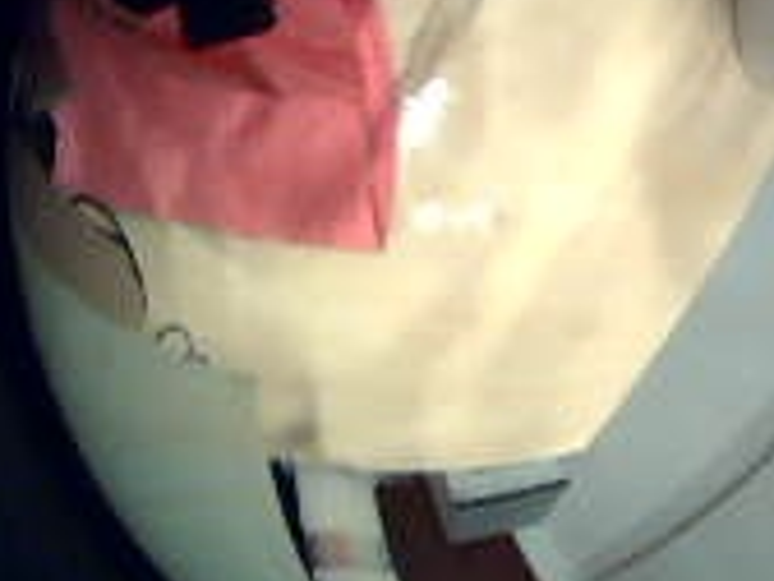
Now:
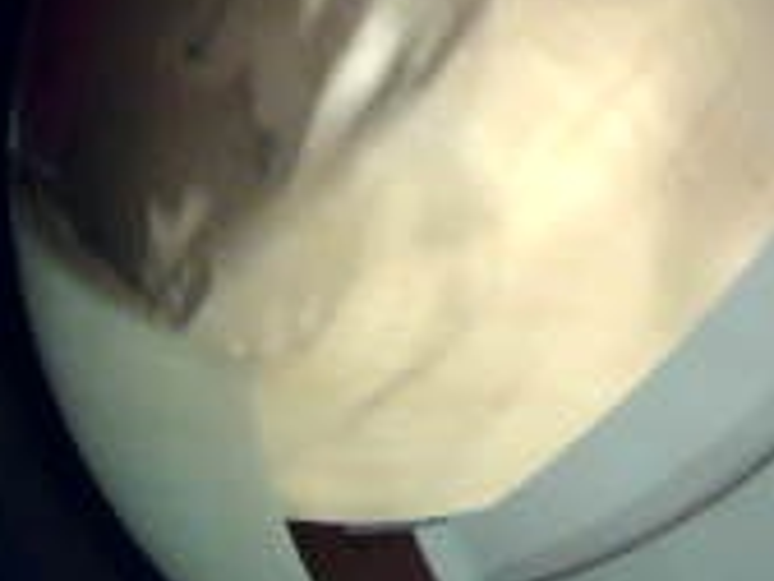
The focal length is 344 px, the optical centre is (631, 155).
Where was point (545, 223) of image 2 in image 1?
[595, 228]
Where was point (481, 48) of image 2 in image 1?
[563, 173]
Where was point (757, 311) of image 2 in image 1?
out of view
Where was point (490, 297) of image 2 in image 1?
[576, 263]
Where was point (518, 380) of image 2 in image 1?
[591, 315]
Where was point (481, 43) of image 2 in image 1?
[563, 172]
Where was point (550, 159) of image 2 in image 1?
[592, 203]
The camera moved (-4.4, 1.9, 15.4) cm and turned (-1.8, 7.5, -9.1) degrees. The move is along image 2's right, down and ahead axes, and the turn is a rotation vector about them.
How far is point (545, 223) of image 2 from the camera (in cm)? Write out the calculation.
Match in image 1: (595, 228)
Lens distortion: small
Corrected for the turn = (595, 228) rotated by (1.8, -7.5, 9.1) degrees = (539, 208)
Parallax in y = 208 - 223 = -15 px
Pixels from centre = 208 - 155 = 53 px
Depth = (focal length * move down - pixels from centre * move ahead) / parallax = (344 * 1.9 - 53 * 15.4) / (-15) = (653.6 - 816.2) / (-15) = -162.6 / (-15) = 10.8 cm
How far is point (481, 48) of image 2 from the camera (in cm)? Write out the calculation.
Match in image 1: (563, 173)
Lens distortion: too large to triangulate
Estimated depth ≈ 7.1 cm
